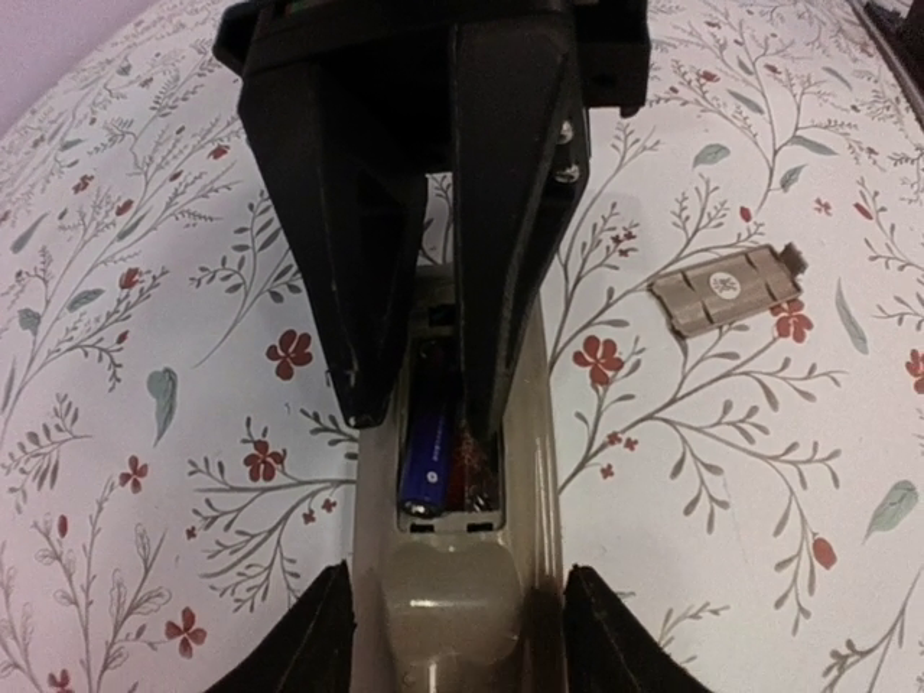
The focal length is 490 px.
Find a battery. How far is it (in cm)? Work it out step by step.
Pixel: (435, 389)
Edge pixels: (409, 425), (454, 431)
Size in the image = √((454 - 409)² + (431 - 425)²) = 45 px
Real size ≈ 1.0 cm
Distance = focal length × real size / size in the image = 490 × 1.0 / 45 = 10.9 cm
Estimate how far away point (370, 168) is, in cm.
10.7
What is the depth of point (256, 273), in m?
0.169
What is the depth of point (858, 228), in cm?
16.0
